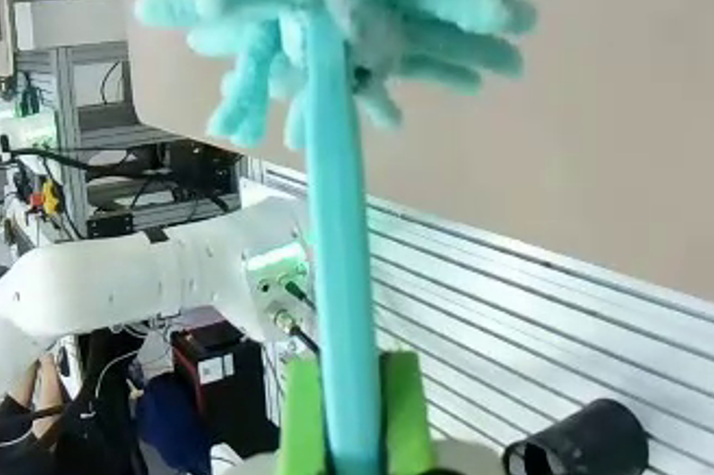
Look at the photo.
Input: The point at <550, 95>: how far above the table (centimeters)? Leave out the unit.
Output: 0.0
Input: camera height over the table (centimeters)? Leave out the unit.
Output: 34.2
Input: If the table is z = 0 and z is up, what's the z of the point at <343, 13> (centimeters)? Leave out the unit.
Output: 26.7
